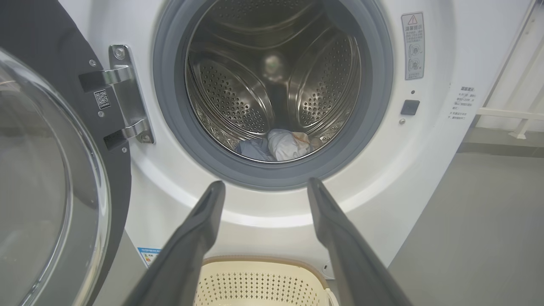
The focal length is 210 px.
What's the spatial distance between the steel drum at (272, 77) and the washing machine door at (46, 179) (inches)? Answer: 19.6
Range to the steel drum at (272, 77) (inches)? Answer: 22.5
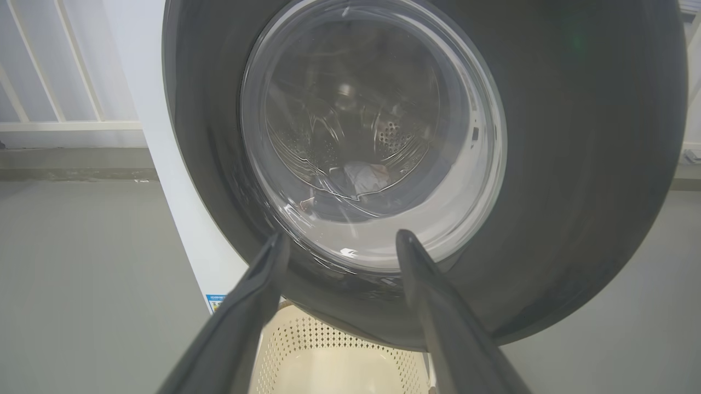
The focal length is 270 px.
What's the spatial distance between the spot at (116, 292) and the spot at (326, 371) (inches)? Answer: 21.4
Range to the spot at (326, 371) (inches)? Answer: 20.1
